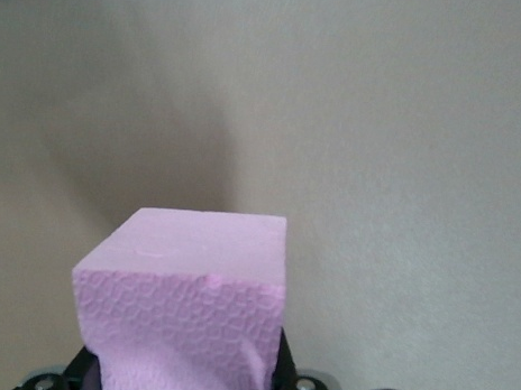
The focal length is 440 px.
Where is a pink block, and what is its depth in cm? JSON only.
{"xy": [181, 293], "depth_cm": 11.8}
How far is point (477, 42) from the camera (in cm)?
20.6
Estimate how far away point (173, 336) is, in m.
0.12
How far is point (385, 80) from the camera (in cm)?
21.3
